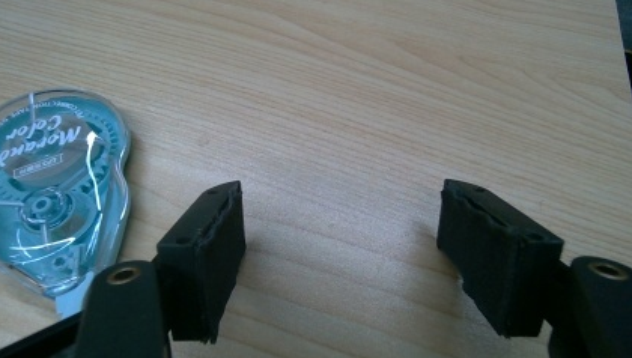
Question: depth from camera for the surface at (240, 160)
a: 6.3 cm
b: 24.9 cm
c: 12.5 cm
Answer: c

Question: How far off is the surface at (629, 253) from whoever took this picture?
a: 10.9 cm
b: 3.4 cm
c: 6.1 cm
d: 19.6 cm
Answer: a

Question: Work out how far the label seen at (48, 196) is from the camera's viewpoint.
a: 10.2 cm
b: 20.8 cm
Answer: a

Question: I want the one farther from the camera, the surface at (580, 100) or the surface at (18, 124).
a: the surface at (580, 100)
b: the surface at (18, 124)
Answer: a

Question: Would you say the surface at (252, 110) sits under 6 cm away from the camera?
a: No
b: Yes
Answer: a

